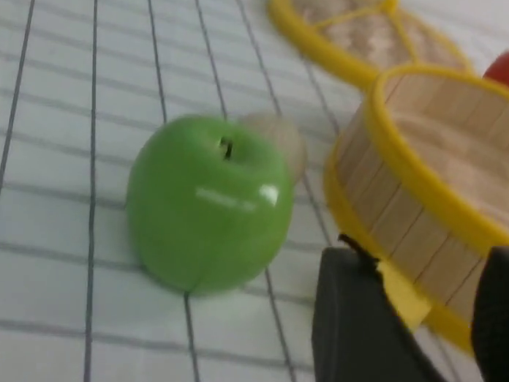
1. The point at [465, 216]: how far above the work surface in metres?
0.067 metres
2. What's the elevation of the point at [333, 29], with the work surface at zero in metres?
0.022 metres
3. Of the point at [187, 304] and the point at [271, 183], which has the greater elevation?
the point at [271, 183]
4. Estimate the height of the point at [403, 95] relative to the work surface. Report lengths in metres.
0.047 metres
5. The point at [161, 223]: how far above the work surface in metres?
0.039 metres
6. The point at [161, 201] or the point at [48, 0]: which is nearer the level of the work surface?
the point at [48, 0]
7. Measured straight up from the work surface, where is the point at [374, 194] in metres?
0.035 metres
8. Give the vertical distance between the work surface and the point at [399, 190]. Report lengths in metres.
0.051 metres
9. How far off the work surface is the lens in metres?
0.227 metres
